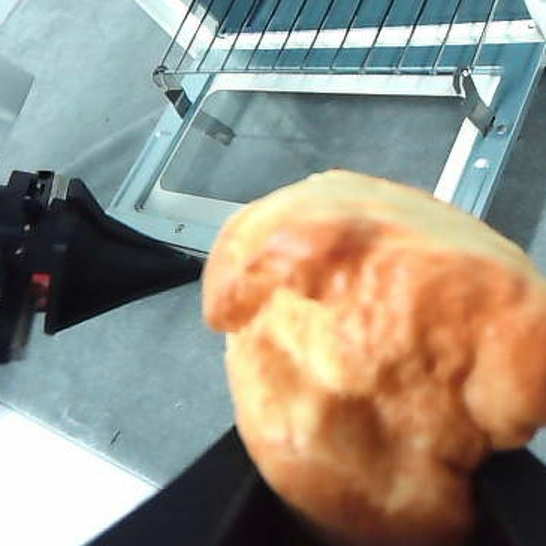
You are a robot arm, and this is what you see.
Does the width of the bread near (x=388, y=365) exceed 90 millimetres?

no

